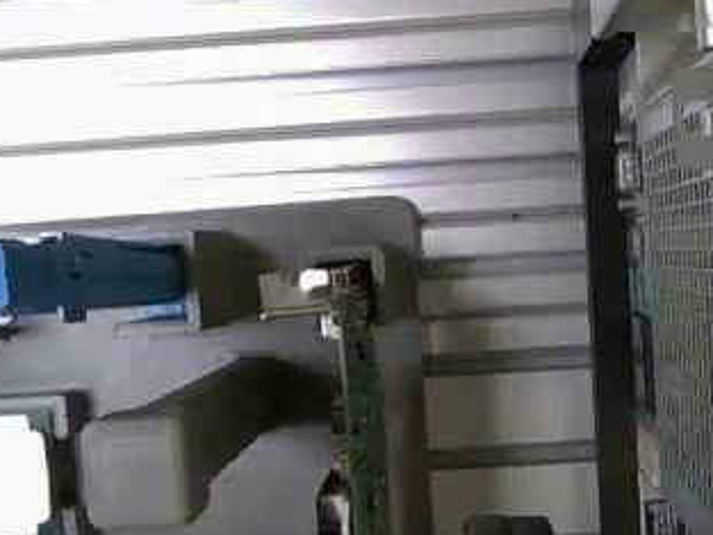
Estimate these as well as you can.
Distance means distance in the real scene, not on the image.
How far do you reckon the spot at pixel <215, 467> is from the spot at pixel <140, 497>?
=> Taking depth into account, the spot at pixel <215, 467> and the spot at pixel <140, 497> are 30 mm apart.
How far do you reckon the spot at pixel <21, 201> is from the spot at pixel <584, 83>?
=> Taking depth into account, the spot at pixel <21, 201> and the spot at pixel <584, 83> are 235 mm apart.
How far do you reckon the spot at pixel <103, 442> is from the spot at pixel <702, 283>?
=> Taking depth into account, the spot at pixel <103, 442> and the spot at pixel <702, 283> are 162 mm apart.
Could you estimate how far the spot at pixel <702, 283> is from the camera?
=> The distance from the camera to the spot at pixel <702, 283> comes out to 234 mm.
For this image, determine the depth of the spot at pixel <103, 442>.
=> The camera sees the spot at pixel <103, 442> at a depth of 232 mm.
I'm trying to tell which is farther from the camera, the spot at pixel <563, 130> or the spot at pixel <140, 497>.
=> Of the spot at pixel <563, 130> and the spot at pixel <140, 497>, the one with the larger depth is the spot at pixel <563, 130>.
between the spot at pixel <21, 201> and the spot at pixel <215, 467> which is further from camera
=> Depth comparison of the spot at pixel <21, 201> and the spot at pixel <215, 467>: the farther is the spot at pixel <21, 201>.
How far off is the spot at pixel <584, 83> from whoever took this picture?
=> The picture puts the spot at pixel <584, 83> at a depth of 341 mm.
